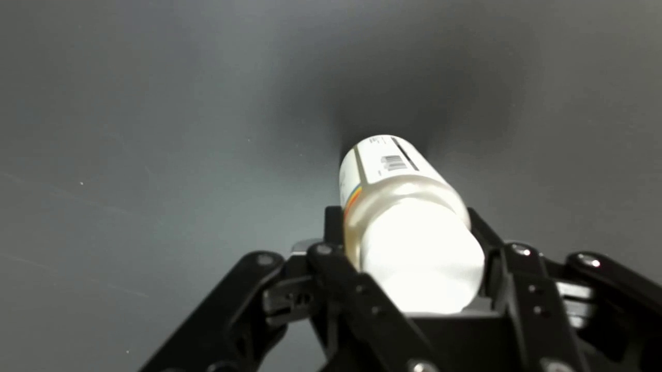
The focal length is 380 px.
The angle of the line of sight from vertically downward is 21 degrees.
